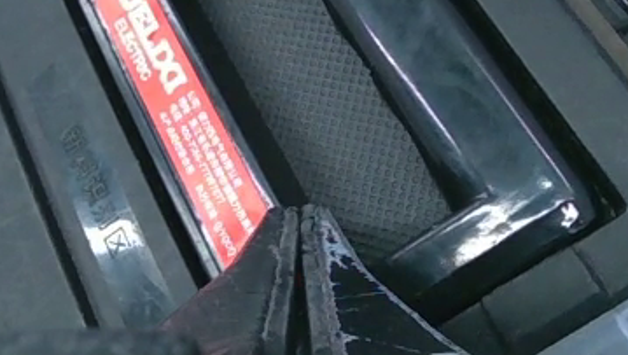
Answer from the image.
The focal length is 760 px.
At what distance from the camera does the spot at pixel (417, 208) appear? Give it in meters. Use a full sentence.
The z-distance from the camera to the spot at pixel (417, 208) is 0.16 meters.
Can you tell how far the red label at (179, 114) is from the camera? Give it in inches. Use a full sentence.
Looking through the camera, the red label at (179, 114) is about 6 inches away.
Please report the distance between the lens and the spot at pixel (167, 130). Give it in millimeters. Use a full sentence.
Looking through the camera, the spot at pixel (167, 130) is about 165 millimeters away.
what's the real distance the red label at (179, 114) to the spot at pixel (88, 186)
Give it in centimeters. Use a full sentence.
The distance of the red label at (179, 114) from the spot at pixel (88, 186) is about 3 centimeters.
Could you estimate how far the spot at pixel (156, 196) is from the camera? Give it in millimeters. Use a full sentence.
From the lens, the spot at pixel (156, 196) is about 163 millimeters away.
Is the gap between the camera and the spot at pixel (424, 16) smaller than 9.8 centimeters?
no
